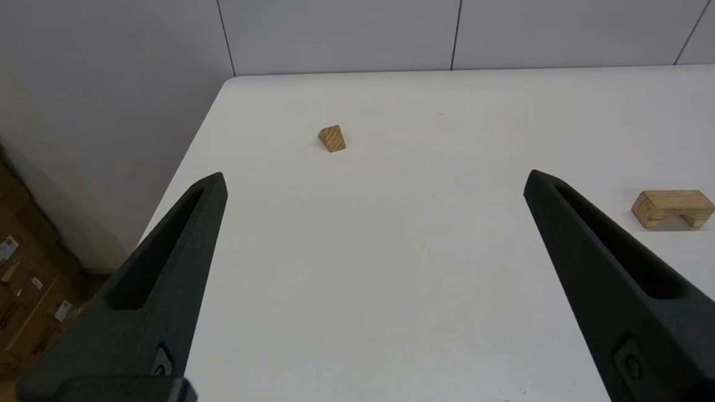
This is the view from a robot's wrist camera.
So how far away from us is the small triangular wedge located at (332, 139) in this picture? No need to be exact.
21 in
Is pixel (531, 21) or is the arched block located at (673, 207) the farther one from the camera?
pixel (531, 21)
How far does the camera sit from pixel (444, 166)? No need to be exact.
20 in
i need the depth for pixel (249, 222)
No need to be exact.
18 in
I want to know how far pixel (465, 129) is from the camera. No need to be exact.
23 in
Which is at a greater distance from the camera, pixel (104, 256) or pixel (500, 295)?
pixel (104, 256)
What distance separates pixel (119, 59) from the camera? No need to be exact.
28 in
